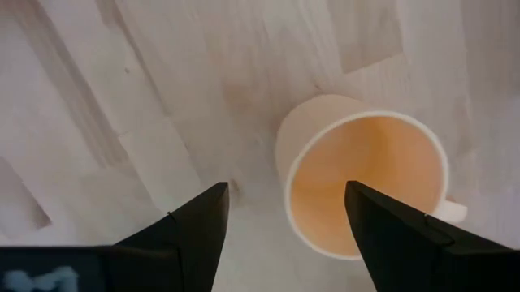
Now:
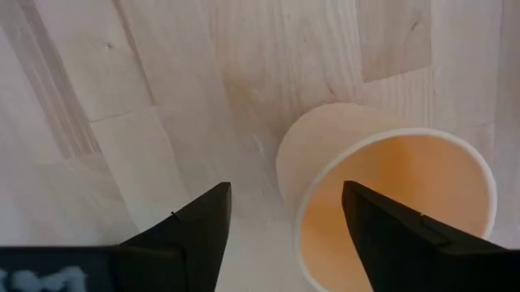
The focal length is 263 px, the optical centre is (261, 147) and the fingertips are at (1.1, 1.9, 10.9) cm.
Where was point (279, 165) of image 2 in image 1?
[278, 156]
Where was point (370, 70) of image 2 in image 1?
[348, 63]
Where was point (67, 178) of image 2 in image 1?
[104, 185]
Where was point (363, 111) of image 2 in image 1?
[341, 99]
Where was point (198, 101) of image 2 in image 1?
[204, 108]
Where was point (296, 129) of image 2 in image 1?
[287, 123]
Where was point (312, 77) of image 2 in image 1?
[298, 75]
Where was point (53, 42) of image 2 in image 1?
[83, 75]
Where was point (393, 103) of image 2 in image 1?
[372, 88]
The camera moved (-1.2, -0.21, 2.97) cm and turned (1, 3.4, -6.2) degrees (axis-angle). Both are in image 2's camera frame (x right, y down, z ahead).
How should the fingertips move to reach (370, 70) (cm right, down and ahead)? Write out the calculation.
Same point in image 1: (348, 63)
Lens distortion: small
With the camera's turn undone = (348, 63) rotated by (-1, -3.4, 6.2) degrees = (339, 78)
Parallax in x = 339 − 370 = -31 px
Pixels from centre = 339 − 261 = 78 px
Depth = (focal length × move right − pixels from centre × move ahead) / parallax = (263 × (-1.2) − 78 × 2.97) / (-31) = (-315.6 − 231.66) / (-31) = -547.26 / (-31) = 17.7 cm
Right of the camera = (x − centre x) × depth / focal length = (370 − 261) × 17.7 / 263 = 7.3 cm
Down from the camera = (y − centre y) × depth / focal length = (70 − 147) × 17.7 / 263 = -5.2 cm
Offset = (right, down, depth) − fingertips = (7.3, -5.2, 17.7) − (1.1, 1.9, 10.9) = (6.2, -7.1, 6.8) cm
Between the fingers? no
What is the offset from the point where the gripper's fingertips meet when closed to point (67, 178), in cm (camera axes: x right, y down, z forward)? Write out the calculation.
Same point in image 1: (104, 185)
Lens distortion: small, but there's too little parallax to triangulate reliably
Depth by eye ≈ 18.4 cm
Right of the camera ≈ -13.8 cm
Down from the camera ≈ 2.3 cm
Offset = (right, down, depth) − fingertips = (-13.8, 2.3, 18.4) − (1.1, 1.9, 10.9) = (-14.9, 0.4, 7.5) cm
Between the fingers? no
